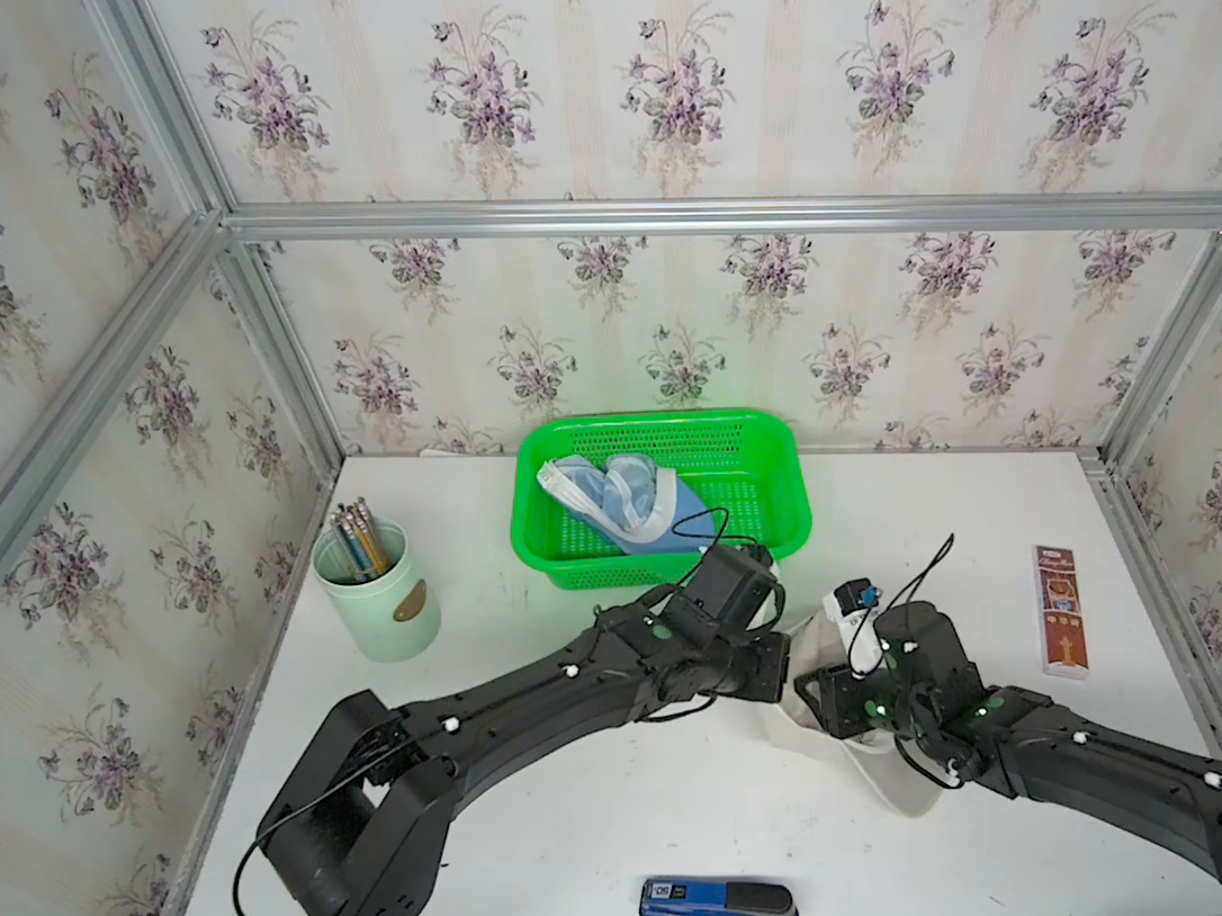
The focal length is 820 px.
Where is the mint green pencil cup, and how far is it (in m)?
(392, 616), 0.938 m
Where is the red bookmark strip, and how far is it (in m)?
(1062, 630), 1.022 m
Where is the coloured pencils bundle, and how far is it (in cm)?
(362, 545), 92.3 cm
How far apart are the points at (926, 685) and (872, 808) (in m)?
0.25
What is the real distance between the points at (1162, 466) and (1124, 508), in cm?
7.9
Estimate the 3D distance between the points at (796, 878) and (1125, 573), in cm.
61.2
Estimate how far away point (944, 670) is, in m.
0.68
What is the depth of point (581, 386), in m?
1.18
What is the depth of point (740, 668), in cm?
73.1
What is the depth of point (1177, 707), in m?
0.97
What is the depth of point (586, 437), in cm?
114.6
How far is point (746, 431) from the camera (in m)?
1.16
